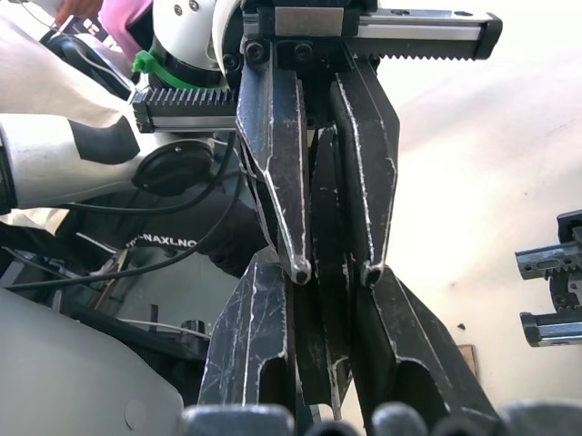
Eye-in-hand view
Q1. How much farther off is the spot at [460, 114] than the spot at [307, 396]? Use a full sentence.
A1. The distance from the camera to the spot at [460, 114] exceeds that to the spot at [307, 396] by 20.7 centimetres.

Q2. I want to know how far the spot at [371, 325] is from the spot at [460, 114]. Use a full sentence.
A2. The spot at [460, 114] lies at a distance from the spot at [371, 325] of about 26.8 centimetres.

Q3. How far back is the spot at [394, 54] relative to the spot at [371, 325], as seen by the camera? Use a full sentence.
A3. The depth gap between the spot at [371, 325] and the farther spot at [394, 54] is 4.2 centimetres.

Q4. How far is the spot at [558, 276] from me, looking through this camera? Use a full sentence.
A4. The camera's distance to the spot at [558, 276] comes out to 14.8 centimetres.

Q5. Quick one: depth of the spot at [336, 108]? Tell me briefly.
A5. The spot at [336, 108] is at a depth of 9.4 centimetres.

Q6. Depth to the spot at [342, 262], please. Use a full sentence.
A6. The distance from the camera to the spot at [342, 262] is 7.6 centimetres.

